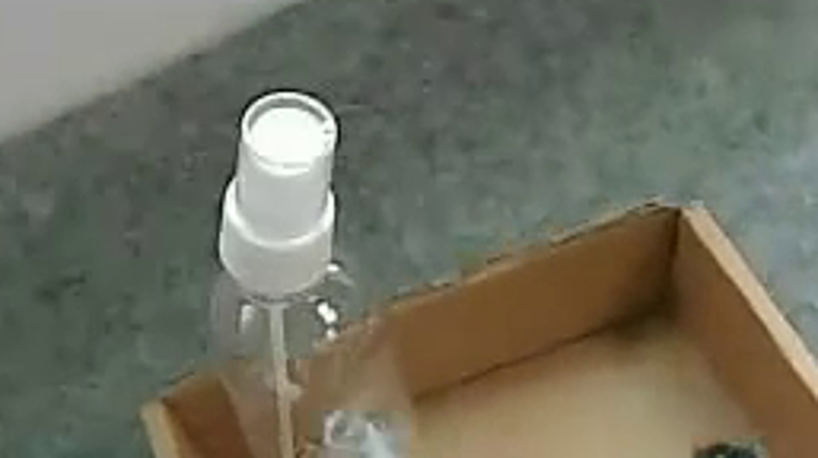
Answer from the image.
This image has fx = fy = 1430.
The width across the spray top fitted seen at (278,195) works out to 2.0 centimetres.
